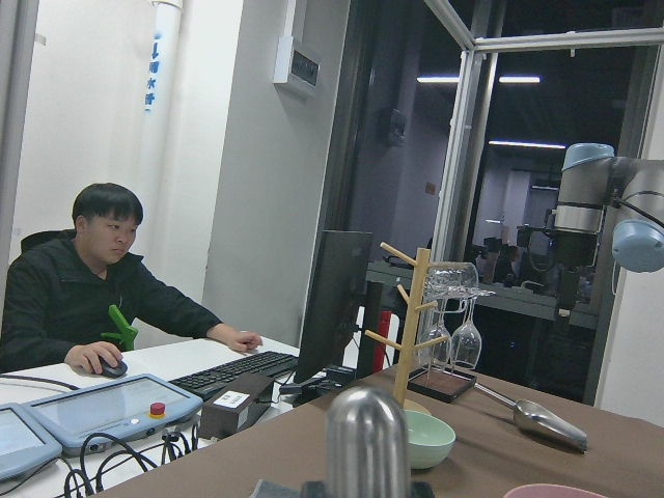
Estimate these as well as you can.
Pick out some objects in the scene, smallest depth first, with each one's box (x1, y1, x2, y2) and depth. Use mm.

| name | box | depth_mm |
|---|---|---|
| light green bowl | [405, 410, 455, 469] | 817 |
| metal scoop | [474, 383, 587, 452] | 986 |
| black power adapter box | [199, 372, 274, 439] | 1003 |
| black computer monitor | [294, 230, 372, 383] | 1119 |
| wine glass | [426, 299, 451, 368] | 1150 |
| black keyboard | [170, 352, 298, 400] | 1201 |
| black computer mouse | [100, 357, 128, 378] | 1205 |
| wine glass | [450, 296, 482, 370] | 1208 |

